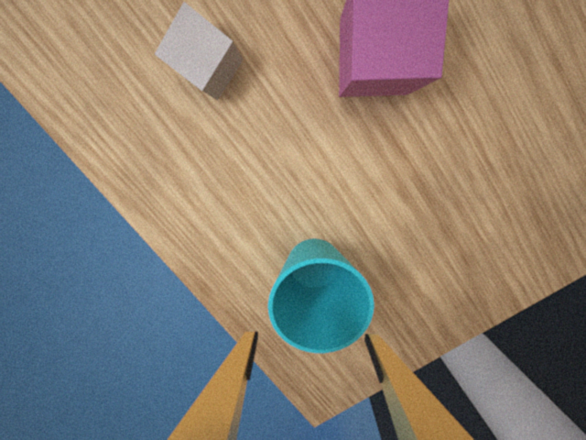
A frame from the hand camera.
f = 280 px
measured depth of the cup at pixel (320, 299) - 0.249 m
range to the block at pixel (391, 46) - 0.169 m
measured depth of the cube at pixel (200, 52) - 0.187 m
